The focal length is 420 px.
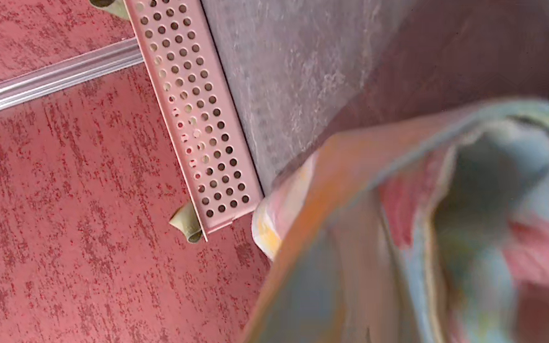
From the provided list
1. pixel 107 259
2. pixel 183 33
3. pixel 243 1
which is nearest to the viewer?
pixel 243 1

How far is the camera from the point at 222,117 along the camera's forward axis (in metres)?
0.496

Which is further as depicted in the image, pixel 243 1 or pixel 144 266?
pixel 144 266

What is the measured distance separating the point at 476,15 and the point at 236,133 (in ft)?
1.366

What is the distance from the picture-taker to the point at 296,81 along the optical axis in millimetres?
237

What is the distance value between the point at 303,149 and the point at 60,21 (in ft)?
1.846

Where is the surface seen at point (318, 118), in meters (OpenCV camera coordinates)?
(0.023, -0.026, 0.223)

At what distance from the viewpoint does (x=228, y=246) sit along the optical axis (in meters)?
0.796

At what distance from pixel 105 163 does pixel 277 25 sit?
639 mm

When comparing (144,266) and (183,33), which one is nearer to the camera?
(183,33)

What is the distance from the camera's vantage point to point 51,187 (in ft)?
2.507

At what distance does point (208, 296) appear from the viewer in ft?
2.560

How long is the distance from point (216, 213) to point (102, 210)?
14.87 inches

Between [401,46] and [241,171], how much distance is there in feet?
1.266

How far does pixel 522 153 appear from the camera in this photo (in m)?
0.085

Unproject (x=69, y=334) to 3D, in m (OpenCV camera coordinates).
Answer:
(-0.373, 0.277, 0.738)

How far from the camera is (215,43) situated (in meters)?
0.485

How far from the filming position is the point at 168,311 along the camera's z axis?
76.7 centimetres

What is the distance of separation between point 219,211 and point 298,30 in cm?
31.9

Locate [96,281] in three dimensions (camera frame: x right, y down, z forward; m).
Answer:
(-0.331, 0.190, 0.755)

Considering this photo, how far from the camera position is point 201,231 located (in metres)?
0.524

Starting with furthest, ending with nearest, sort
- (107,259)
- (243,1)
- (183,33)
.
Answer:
(107,259), (183,33), (243,1)
